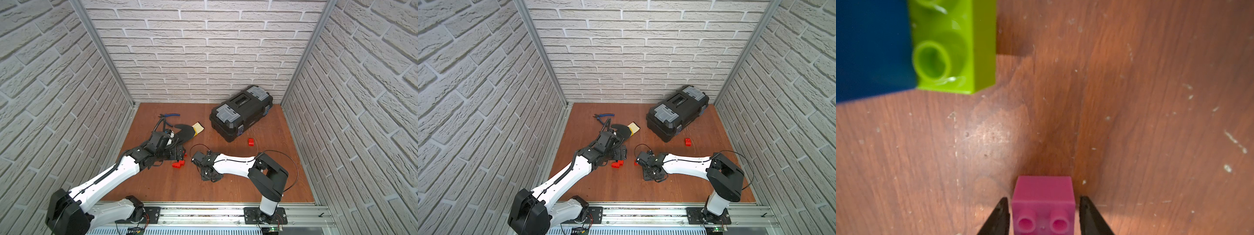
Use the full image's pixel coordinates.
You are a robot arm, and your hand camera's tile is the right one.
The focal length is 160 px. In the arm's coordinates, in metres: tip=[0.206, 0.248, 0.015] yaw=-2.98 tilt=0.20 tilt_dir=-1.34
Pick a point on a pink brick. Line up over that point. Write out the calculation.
Pink brick: at (1042, 220)
Spot straight below the gripper: (1047, 207)
Error right in the image ≈ -0.002 m
Error up in the image ≈ 0.002 m
Image right, in the arm's axes = (cos(yaw), sin(yaw)) = (cos(-2.98), sin(-2.98)) = (-0.987, -0.161)
Image up, in the arm's axes = (-sin(yaw), cos(yaw)) = (0.161, -0.987)
Move = error right * image right + error up * image up = -0.002 * (-0.987, -0.161) + 0.002 * (0.161, -0.987) = (0.002, -0.002) m
Goal = tip + move = (0.206, 0.248) + (0.002, -0.002) = (0.208, 0.246) m
Length of the move = sqrt(0.002^2 + (-0.002)^2) = 0.003 m
Lined up before moving (within 0.02 m)? 0.003 < 0.02, so yes
